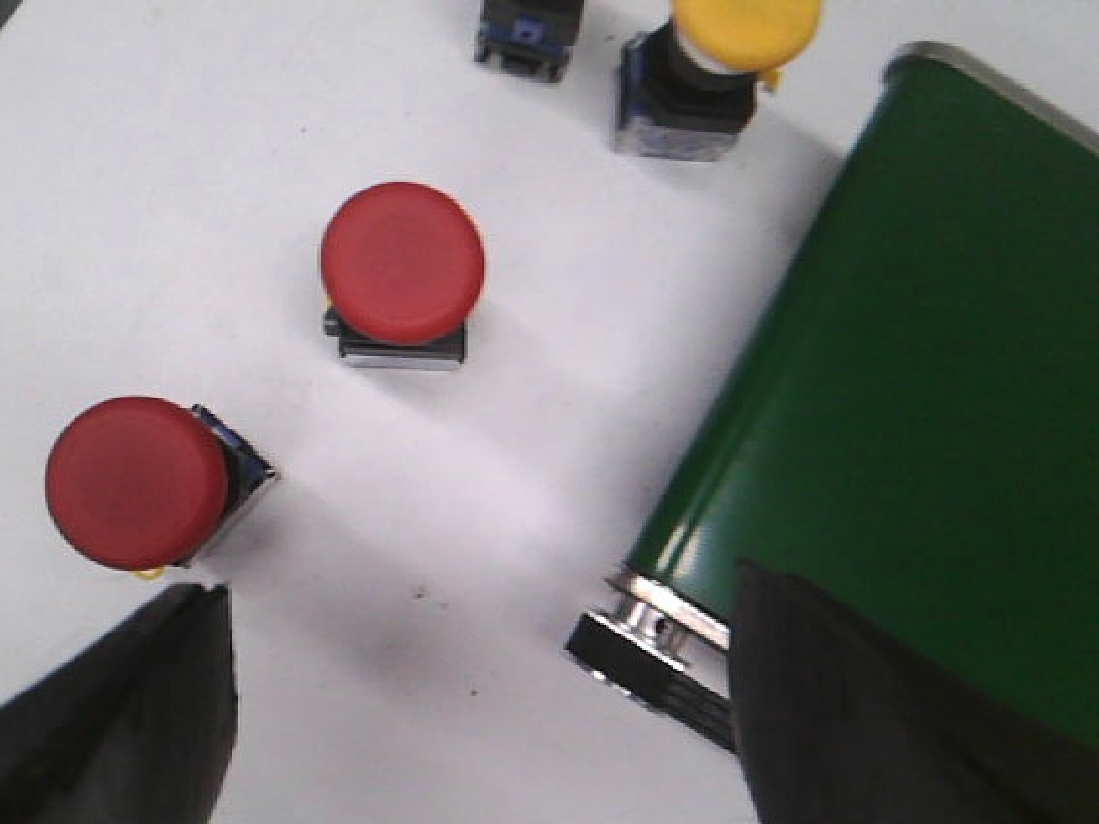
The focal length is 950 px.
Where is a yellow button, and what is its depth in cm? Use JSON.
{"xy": [740, 33], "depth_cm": 23.4}
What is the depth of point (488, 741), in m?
0.287
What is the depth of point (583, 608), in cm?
29.2
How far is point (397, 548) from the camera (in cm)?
28.9
